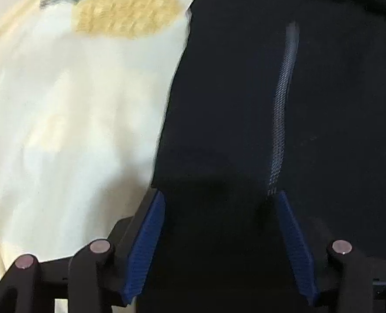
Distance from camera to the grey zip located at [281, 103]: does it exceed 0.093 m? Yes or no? yes
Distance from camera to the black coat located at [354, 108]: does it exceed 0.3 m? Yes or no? no
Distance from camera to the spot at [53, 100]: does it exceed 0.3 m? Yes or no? no
